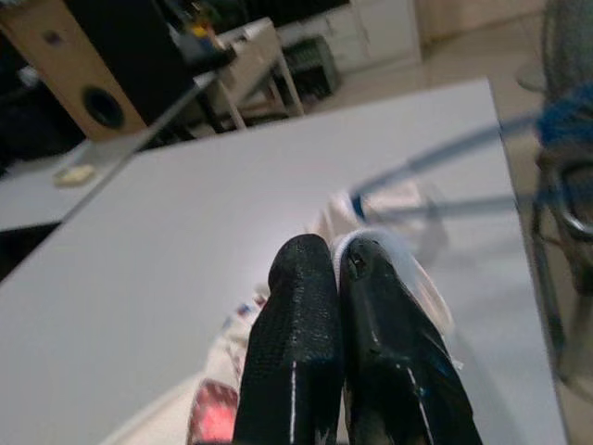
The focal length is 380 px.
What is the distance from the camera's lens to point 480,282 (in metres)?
0.289

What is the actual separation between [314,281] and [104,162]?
93.1 centimetres

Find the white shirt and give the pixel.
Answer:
(389, 254)

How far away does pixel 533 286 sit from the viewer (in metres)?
0.274

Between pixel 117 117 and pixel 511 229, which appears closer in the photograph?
pixel 511 229

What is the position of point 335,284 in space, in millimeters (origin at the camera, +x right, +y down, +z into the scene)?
(8, 12, 76)

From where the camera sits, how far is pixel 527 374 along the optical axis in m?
0.234

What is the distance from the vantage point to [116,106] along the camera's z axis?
0.921 m

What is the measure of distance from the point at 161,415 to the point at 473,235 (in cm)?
28.7

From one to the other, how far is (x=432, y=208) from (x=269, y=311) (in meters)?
0.328

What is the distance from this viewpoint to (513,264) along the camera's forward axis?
292 millimetres

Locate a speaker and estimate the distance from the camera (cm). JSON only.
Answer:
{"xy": [69, 65], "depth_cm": 88.1}

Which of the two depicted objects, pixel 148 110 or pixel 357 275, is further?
pixel 148 110

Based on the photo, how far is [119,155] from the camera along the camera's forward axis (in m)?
0.869

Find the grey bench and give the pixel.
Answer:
[167, 232]

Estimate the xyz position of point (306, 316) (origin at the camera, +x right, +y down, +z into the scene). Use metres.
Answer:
(0.001, 0.016, 0.064)

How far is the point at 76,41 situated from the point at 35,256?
0.506 m

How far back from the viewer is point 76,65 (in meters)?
0.875

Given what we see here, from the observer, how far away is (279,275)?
0.080 metres

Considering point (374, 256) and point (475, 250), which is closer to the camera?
point (374, 256)

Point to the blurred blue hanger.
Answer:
(436, 158)
